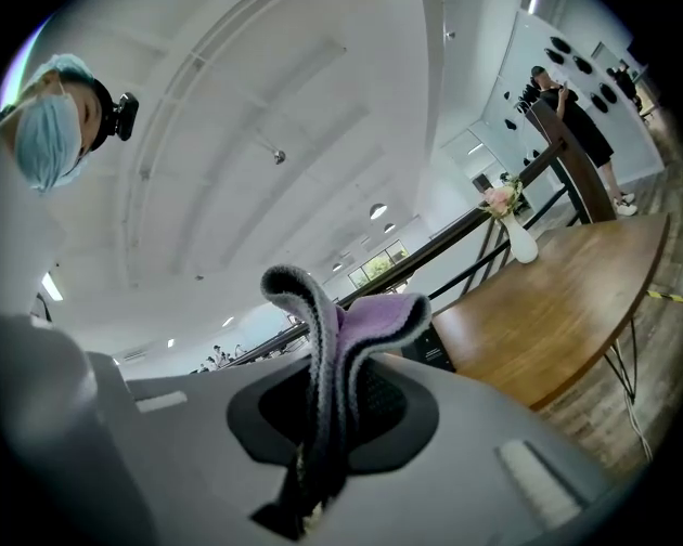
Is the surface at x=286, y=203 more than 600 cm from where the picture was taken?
no
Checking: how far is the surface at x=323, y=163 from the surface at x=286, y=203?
135 cm
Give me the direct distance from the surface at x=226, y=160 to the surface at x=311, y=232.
345 cm
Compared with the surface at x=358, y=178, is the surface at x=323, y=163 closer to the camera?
yes
